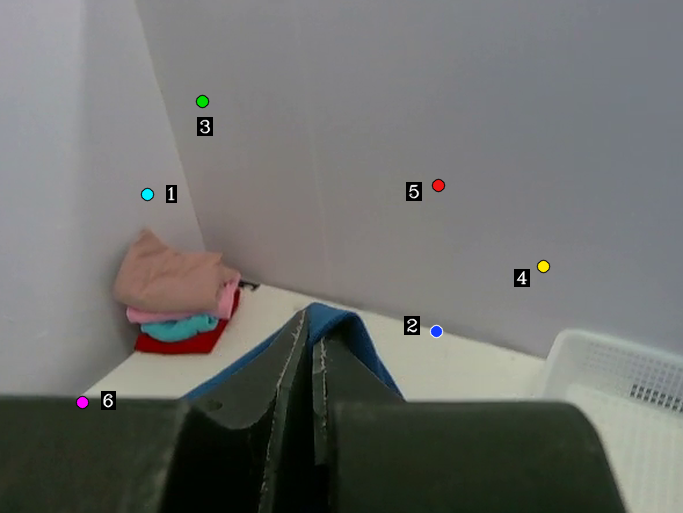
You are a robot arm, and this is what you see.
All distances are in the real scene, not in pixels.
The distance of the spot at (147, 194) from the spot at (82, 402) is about 113.6 centimetres.
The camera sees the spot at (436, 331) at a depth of 100.7 centimetres.
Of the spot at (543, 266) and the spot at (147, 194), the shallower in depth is the spot at (543, 266).
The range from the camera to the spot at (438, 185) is 84.6 centimetres.
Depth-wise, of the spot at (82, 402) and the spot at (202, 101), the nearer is the spot at (82, 402).
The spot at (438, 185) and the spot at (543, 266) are 23.9 centimetres apart.
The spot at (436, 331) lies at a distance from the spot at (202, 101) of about 72.8 centimetres.
